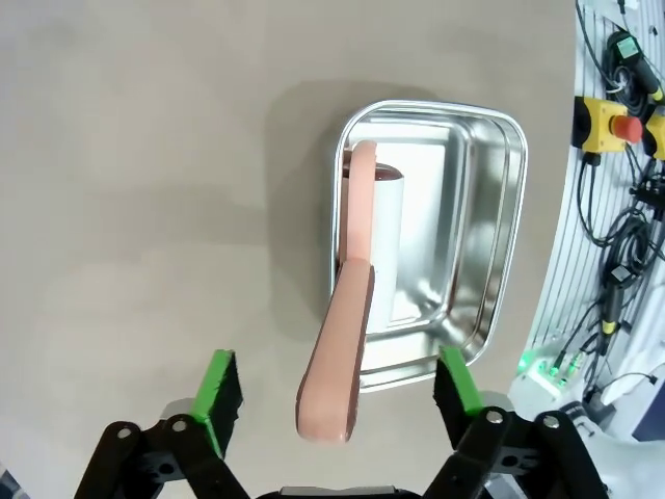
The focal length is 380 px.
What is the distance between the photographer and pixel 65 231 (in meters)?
0.200

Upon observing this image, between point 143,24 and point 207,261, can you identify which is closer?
point 143,24

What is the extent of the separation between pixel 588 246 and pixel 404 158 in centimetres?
52.2

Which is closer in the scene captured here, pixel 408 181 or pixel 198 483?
pixel 198 483

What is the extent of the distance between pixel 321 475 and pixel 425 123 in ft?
1.165

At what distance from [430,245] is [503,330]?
14.4 centimetres

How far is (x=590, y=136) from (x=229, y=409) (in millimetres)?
560

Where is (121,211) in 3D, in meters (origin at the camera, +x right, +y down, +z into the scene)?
(-0.130, -0.027, 0.208)

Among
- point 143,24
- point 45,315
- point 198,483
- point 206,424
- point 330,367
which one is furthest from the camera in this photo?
point 45,315

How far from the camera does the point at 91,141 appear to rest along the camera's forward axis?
187 millimetres

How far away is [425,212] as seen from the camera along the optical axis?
0.271 m

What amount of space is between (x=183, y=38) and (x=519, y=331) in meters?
0.393

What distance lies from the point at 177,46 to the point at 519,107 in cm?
25.1

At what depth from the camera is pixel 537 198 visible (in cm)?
29.9

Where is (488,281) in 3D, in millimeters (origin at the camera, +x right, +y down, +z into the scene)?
(114, 19, 257)

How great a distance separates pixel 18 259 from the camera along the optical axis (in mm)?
194

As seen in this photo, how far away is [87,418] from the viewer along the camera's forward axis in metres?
0.253

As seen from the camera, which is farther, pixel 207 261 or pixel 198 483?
pixel 207 261

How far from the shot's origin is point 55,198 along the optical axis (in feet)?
0.624

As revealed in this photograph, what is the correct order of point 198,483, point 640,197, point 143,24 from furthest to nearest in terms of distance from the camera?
point 640,197 > point 143,24 > point 198,483

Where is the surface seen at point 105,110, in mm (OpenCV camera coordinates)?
(-133, -85, 183)

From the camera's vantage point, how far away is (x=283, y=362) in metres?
0.285

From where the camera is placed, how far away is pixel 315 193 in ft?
0.793
